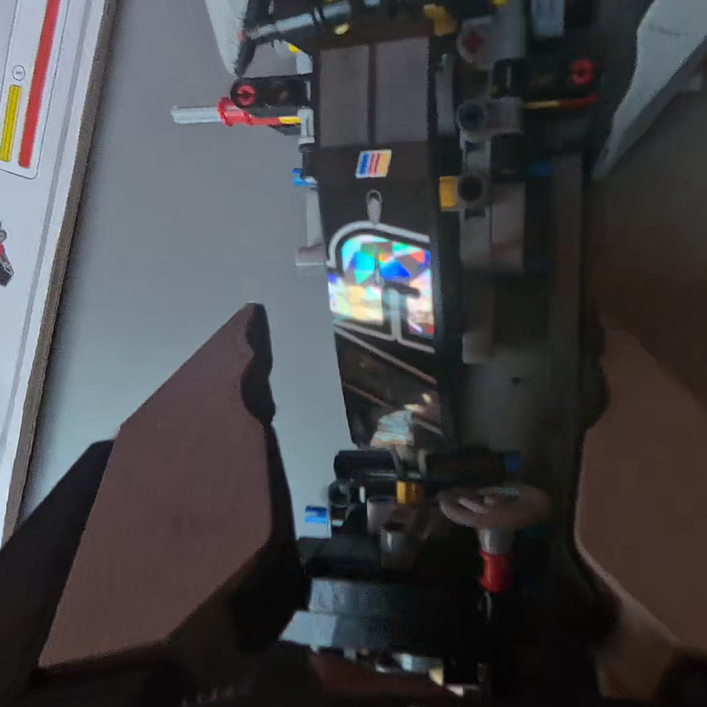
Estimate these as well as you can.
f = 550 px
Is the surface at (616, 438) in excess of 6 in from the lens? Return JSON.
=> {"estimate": false}
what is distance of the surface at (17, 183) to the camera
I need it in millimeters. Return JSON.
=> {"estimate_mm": 194}
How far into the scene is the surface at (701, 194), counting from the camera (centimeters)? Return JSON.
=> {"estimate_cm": 13.2}
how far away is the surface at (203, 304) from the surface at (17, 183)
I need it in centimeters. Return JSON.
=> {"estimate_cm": 7.2}
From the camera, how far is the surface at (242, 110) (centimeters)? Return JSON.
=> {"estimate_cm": 14.5}
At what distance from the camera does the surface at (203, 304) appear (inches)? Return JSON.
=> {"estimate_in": 7.2}
